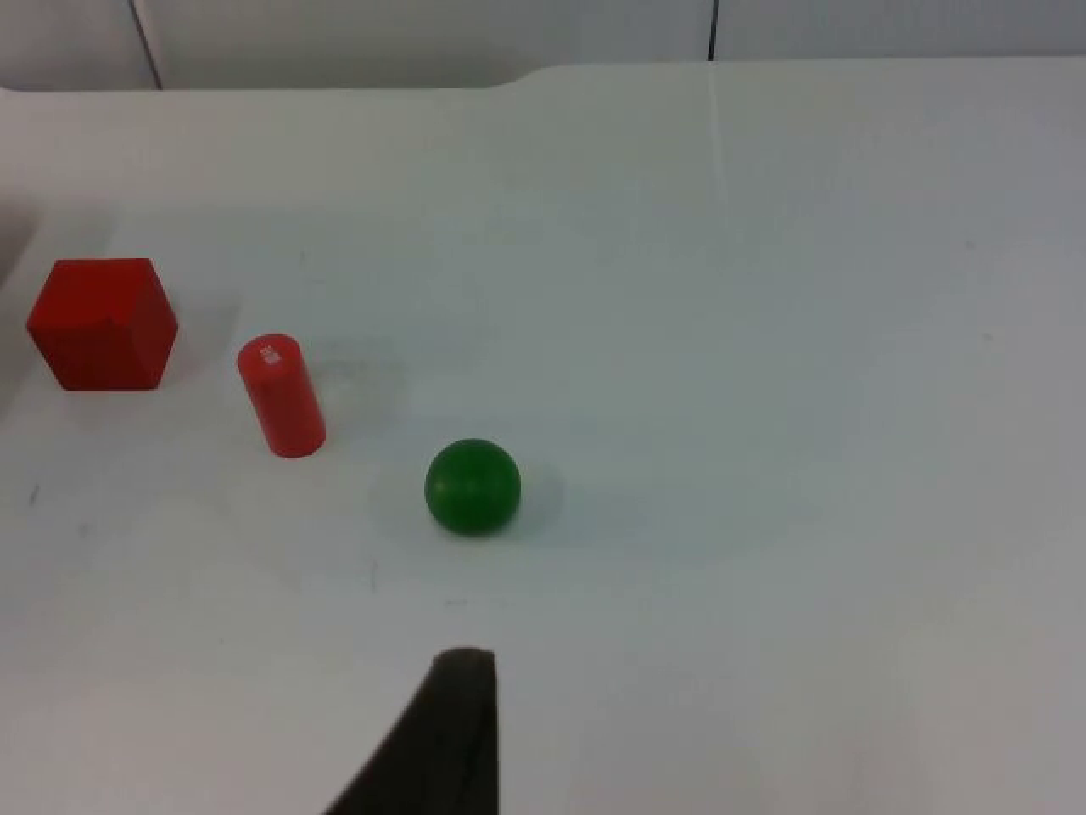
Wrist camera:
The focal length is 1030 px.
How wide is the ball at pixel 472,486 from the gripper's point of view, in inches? Side to side, the width of the ball at pixel 472,486 is about 1.7 in.
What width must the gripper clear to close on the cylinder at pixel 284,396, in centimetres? In reality, the cylinder at pixel 284,396 is 2.9 cm wide.
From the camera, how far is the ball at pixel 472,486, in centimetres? Looking through the camera, the ball at pixel 472,486 is about 45.5 cm away.
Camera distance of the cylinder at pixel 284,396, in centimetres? The cylinder at pixel 284,396 sits 47.7 cm from the camera.
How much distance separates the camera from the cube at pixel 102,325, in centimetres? Along the camera's viewing axis, the cube at pixel 102,325 is 50.8 cm out.
